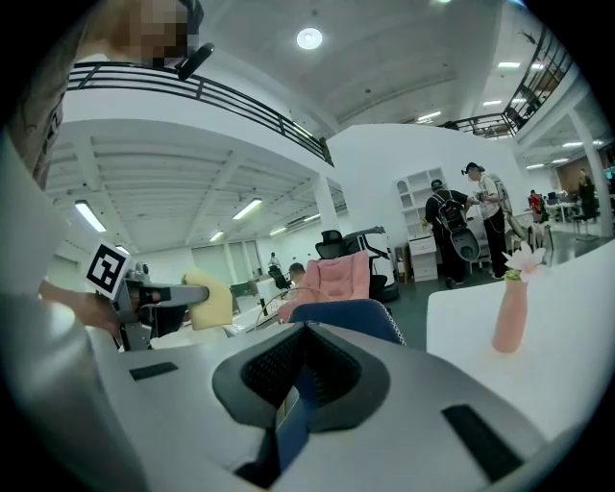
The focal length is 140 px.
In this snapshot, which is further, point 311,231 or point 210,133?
point 311,231

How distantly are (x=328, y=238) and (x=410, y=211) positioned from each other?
188.3 cm

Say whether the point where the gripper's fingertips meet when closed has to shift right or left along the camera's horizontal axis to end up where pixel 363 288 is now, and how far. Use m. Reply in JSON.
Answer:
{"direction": "right", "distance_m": 0.410}

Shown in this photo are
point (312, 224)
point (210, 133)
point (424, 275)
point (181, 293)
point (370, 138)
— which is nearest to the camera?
point (181, 293)

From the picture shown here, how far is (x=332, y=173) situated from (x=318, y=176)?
2.101ft

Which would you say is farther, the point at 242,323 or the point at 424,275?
the point at 424,275

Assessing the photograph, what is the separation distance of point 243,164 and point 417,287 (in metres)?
3.42

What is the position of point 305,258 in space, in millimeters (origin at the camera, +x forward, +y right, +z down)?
(6118, -125, 397)

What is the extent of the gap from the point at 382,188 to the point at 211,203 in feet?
11.41

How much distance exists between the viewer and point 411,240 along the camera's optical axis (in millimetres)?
1971

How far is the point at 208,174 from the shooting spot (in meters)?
1.96

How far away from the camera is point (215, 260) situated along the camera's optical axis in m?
5.43

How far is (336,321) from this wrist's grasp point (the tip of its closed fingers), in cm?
32.6

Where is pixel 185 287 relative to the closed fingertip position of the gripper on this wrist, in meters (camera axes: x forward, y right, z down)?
(0.081, -0.188, 0.008)

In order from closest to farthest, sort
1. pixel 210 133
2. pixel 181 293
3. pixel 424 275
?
pixel 181 293, pixel 210 133, pixel 424 275

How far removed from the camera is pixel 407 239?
2504mm

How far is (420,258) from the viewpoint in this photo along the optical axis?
2.03 metres

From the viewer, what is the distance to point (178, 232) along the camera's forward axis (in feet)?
11.96

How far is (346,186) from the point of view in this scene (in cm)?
319.0

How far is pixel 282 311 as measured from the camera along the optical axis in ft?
3.50

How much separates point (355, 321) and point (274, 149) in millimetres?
2158

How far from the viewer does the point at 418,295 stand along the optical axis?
168.9 centimetres

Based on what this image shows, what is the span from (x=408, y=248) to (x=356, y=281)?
1894 millimetres

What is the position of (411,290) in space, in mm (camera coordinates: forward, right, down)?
(1901, 1587, 628)

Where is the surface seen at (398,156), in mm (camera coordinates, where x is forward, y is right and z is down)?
(2375, 1841, -1911)

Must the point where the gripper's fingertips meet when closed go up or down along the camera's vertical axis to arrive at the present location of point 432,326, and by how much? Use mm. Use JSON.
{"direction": "down", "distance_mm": 132}

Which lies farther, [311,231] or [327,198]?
[311,231]
